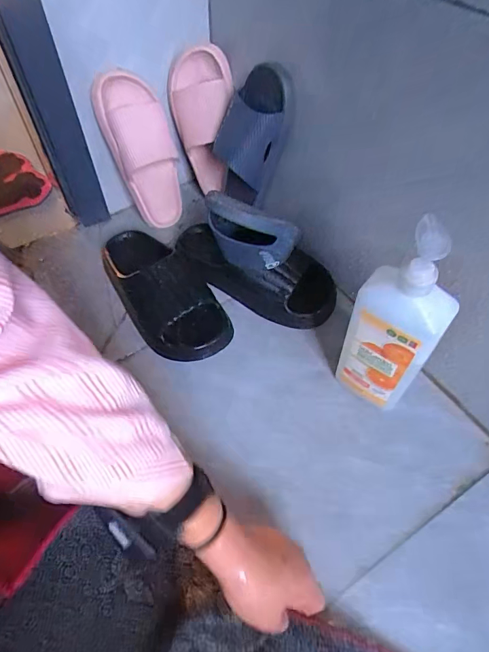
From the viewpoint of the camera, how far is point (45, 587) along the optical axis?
0.396 meters

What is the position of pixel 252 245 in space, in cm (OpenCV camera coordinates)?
(1.0, -9.9, 49.8)

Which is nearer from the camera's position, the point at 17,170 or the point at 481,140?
the point at 481,140

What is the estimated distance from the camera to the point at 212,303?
0.580m

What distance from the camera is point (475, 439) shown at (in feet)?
1.627

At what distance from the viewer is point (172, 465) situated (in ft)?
1.012

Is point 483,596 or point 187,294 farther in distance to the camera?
point 187,294

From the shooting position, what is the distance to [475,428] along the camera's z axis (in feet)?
1.647

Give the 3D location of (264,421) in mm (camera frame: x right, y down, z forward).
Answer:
(27, 127, 533)

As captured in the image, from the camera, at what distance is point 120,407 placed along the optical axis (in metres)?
0.281

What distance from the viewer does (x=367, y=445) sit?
507mm

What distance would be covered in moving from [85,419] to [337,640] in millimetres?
339

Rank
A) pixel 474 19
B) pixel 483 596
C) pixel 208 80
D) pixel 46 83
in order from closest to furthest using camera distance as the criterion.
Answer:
pixel 474 19 → pixel 483 596 → pixel 46 83 → pixel 208 80

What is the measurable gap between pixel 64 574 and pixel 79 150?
22.97 inches

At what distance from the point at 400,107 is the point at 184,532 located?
0.463 m

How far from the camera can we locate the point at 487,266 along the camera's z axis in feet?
1.328

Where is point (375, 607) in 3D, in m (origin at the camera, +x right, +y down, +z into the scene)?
(0.135, 0.291, 0.413)

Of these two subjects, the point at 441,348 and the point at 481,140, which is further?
the point at 441,348

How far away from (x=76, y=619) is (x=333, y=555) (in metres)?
0.271

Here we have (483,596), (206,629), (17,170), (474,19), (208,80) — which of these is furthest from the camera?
(17,170)

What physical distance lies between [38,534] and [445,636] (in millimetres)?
404

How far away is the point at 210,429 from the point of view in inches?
20.74

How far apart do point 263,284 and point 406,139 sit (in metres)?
0.251
